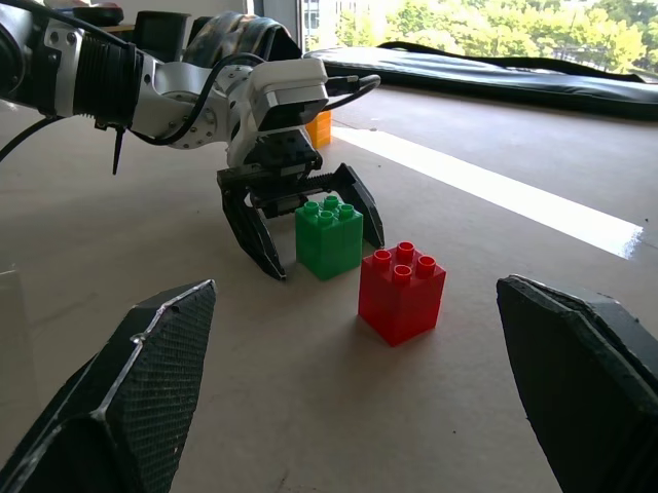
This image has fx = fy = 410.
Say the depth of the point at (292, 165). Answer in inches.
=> Approximately 11.1 in
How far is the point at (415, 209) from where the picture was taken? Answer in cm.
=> Approximately 32.8 cm
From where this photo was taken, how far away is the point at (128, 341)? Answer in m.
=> Approximately 0.068 m
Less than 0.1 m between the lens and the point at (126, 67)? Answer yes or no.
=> No
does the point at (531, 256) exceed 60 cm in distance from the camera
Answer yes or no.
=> No
